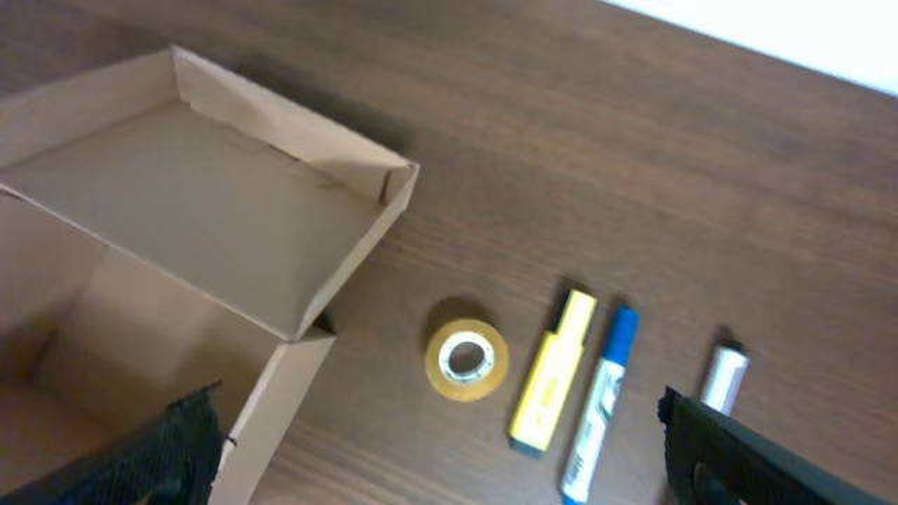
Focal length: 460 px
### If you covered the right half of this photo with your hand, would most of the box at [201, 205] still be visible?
yes

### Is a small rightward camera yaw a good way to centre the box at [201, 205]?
no

